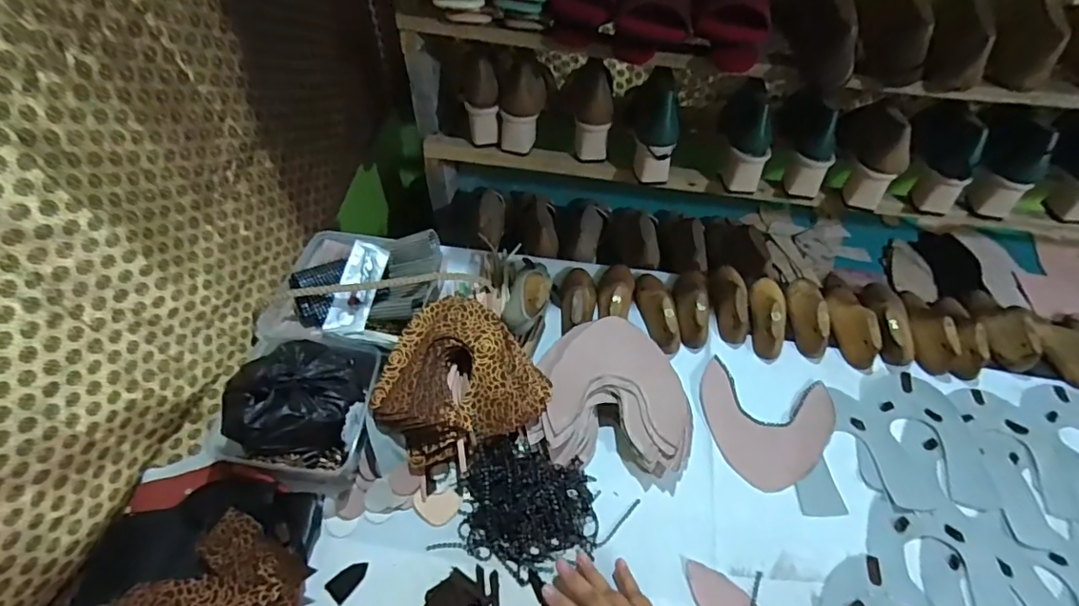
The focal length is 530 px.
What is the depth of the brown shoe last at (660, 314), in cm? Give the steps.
Endpoints: (643, 273), (675, 353)
Real size ≈ 12.3 cm
Apparent size = √((675 - 643)² + (353 - 273)²) = 86 px
Depth = focal length × real size / apparent size = 530 × 12.3 / 86 = 75.8 cm
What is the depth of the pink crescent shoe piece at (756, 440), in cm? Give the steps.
Endpoints: (704, 416), (836, 416)
Real size ≈ 16.7 cm
Apparent size = 836 - 704 = 132 px
Depth = focal length × real size / apparent size = 530 × 16.7 / 132 = 67.1 cm
